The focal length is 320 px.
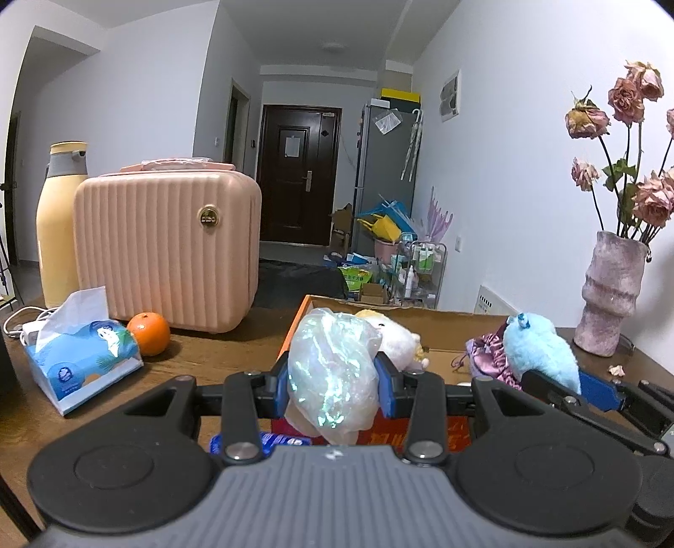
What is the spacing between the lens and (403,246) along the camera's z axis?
216.9 centimetres

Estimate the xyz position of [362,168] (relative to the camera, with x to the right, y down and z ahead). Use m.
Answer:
(0.253, -1.070, 2.842)

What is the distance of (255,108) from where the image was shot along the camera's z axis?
4.00m

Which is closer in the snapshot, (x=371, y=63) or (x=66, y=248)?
(x=66, y=248)

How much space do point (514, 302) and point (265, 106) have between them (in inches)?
175.14

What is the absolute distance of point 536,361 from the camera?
16.1cm

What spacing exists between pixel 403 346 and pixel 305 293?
38.47 inches

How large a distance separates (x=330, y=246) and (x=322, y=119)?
1.95 metres

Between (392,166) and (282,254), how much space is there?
2.09 metres

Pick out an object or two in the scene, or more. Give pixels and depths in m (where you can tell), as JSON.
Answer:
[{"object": "orange cardboard box", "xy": [295, 324]}, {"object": "white plush", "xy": [398, 337], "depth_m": 0.290}, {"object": "yellow bottle", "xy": [57, 219]}, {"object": "blue plush", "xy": [539, 350], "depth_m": 0.162}, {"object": "wooden table", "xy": [202, 358], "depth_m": 0.388}, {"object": "pink ribbed case", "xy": [168, 248], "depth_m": 0.391}]

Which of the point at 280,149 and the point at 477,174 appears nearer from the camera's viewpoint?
the point at 477,174

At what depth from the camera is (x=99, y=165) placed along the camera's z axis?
225.0 cm

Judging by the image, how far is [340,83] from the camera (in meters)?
4.05

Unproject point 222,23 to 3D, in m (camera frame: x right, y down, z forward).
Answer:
(-1.075, -2.454, 2.092)

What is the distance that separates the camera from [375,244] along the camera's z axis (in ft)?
9.30

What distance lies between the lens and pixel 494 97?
4.252 ft

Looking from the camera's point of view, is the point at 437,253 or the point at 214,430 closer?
the point at 214,430

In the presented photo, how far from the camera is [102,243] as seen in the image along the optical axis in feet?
1.25
